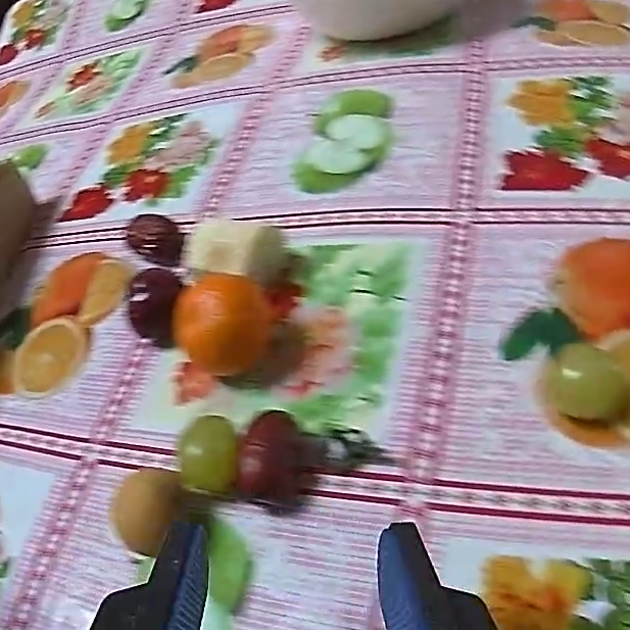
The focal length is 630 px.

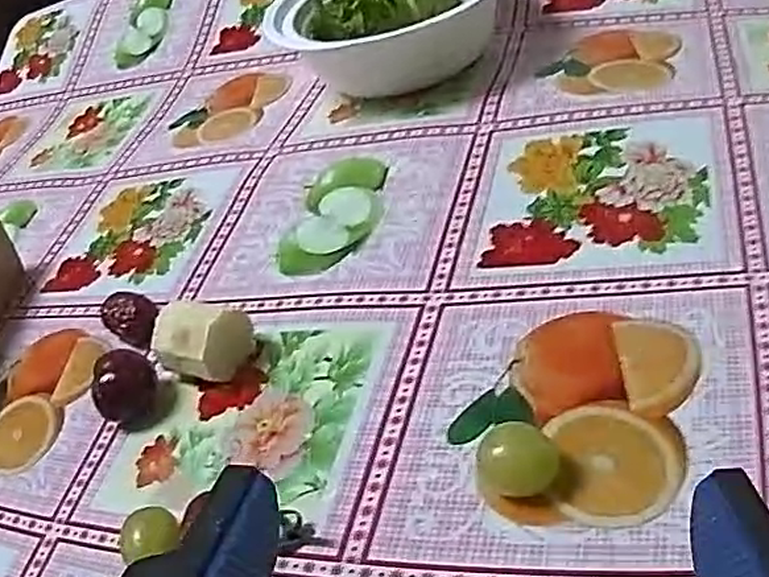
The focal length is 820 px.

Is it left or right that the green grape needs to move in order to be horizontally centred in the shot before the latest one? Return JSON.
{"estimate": "right"}

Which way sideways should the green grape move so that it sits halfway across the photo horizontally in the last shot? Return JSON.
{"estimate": "left"}

